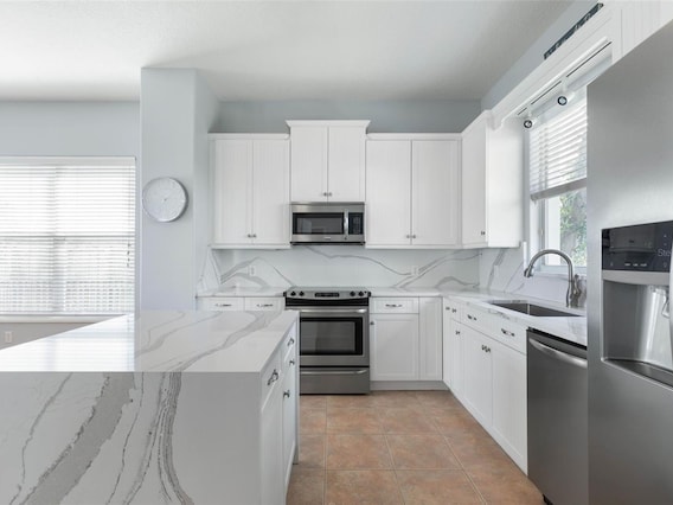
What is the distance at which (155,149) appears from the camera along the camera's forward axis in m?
3.32

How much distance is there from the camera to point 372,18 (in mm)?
2723

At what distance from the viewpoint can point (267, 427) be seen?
1.25 m

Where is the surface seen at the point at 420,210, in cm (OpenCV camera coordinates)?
(81, -41, 384)

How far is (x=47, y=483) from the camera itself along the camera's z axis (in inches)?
41.2

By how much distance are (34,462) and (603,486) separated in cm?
165

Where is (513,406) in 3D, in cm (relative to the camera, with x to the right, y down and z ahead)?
(98, 85, 222)

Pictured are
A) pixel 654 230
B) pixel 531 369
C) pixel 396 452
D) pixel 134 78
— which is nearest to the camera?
pixel 654 230

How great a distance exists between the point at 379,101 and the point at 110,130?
2884 millimetres

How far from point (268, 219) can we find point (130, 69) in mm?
1774

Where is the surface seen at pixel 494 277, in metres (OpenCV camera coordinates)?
(1.48, 0.24, 3.75)

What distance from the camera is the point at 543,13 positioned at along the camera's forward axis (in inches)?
106

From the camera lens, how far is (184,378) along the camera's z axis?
1060mm

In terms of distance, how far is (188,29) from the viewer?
9.14 feet

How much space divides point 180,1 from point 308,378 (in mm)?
2988

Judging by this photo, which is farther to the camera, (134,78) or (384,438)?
(134,78)

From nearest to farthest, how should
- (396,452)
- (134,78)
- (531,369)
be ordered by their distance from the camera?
(531,369) < (396,452) < (134,78)

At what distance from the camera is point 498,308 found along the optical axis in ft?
7.97

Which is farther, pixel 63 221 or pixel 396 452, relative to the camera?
pixel 63 221

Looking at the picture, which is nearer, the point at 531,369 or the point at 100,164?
the point at 531,369

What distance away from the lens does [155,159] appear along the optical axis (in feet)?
10.9

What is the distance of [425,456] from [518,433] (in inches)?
22.8

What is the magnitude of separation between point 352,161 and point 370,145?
235 mm
